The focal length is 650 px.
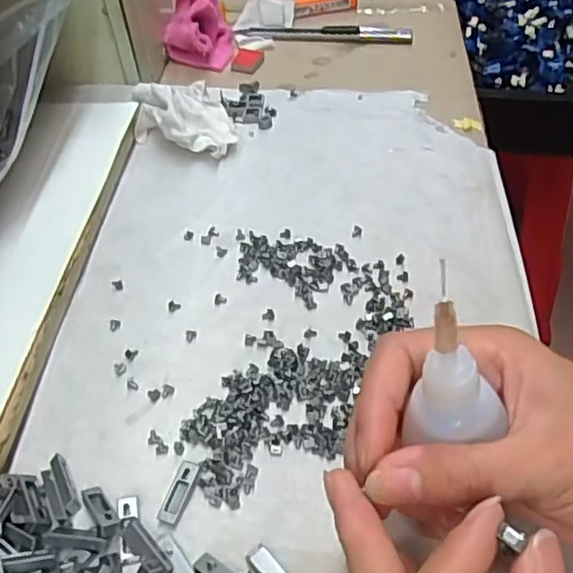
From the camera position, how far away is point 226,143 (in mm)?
397

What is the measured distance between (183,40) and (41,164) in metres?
0.158

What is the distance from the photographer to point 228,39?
48.9 cm

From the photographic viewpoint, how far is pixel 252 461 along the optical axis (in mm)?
265

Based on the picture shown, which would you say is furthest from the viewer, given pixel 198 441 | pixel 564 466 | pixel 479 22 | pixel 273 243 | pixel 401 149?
pixel 479 22

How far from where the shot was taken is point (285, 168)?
395 mm

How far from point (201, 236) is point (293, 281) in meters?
0.060

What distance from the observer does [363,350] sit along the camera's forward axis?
298mm

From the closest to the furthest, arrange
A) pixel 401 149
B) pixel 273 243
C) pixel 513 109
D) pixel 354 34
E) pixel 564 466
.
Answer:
pixel 564 466, pixel 273 243, pixel 401 149, pixel 354 34, pixel 513 109

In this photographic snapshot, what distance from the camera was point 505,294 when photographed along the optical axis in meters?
0.319

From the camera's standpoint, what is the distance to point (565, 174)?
825 millimetres

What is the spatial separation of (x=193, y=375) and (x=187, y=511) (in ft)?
0.207

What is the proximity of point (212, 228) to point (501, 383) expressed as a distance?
200 mm

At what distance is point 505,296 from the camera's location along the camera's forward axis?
12.50 inches

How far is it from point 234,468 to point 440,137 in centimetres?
24.7

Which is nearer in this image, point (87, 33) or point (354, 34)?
point (87, 33)

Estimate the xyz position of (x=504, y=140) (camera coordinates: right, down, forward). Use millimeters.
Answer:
(262, -175, 779)

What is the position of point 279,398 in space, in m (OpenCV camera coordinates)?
(-0.003, 0.049, 0.284)

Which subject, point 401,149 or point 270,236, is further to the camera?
point 401,149

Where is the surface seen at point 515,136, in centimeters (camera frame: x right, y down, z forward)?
(27.2, -17.8, 76.9)

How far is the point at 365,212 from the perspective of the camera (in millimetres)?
361

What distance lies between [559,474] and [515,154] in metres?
0.684

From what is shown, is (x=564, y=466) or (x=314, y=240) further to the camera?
(x=314, y=240)
